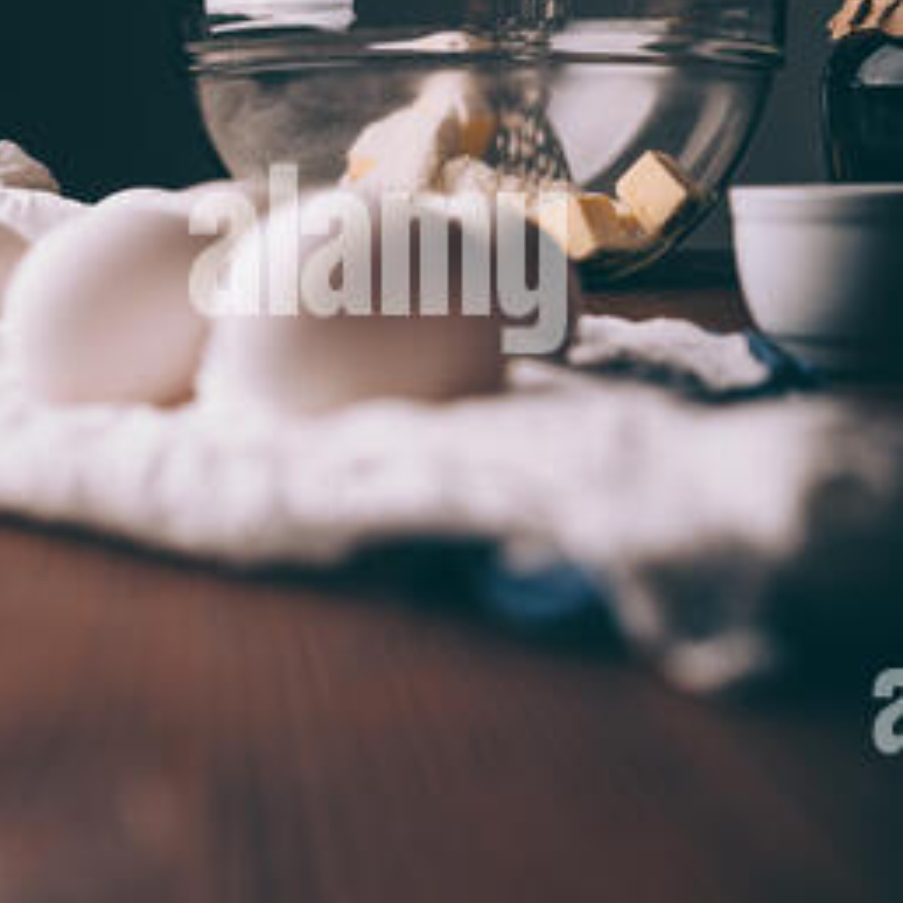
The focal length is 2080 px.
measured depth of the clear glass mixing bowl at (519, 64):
69.4cm
